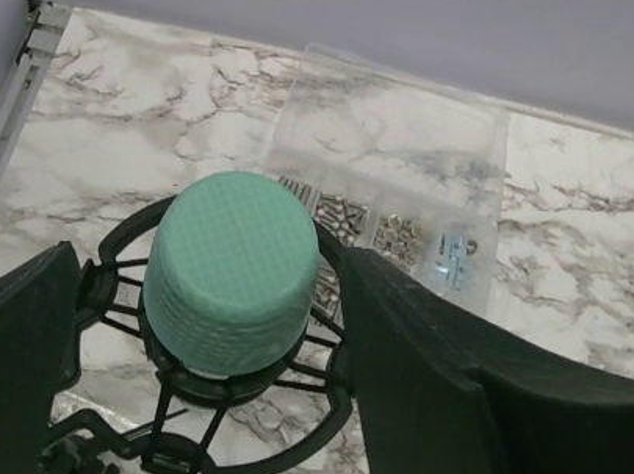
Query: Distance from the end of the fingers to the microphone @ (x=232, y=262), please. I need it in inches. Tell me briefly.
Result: Straight-line range from the fingertips to the microphone @ (x=232, y=262): 0.7 inches.
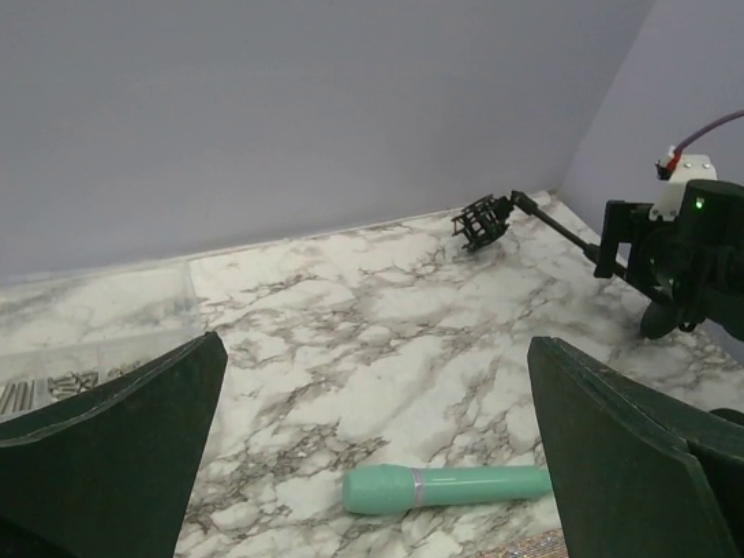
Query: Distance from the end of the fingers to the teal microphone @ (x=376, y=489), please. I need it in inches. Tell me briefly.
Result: Straight-line range from the fingertips to the teal microphone @ (x=376, y=489): 14.6 inches.
